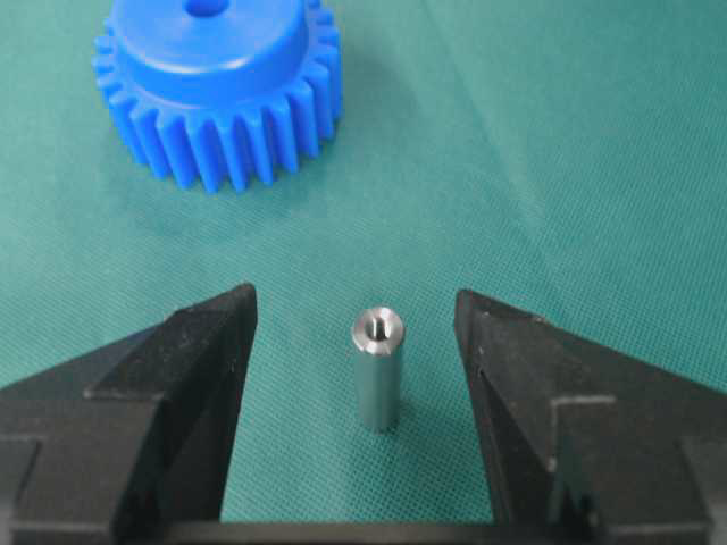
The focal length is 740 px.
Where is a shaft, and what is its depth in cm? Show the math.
Location: (376, 369)
Endpoints: (356, 370), (401, 370)
Span in pixels = 401 - 356 = 45 px
Real span ≈ 1.0 cm
Distance from the camera = focal length × real span / span in pixels = 740 × 1.0 / 45 = 16.4 cm
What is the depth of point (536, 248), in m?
0.23
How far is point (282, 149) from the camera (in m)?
0.24
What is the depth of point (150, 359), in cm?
10.8
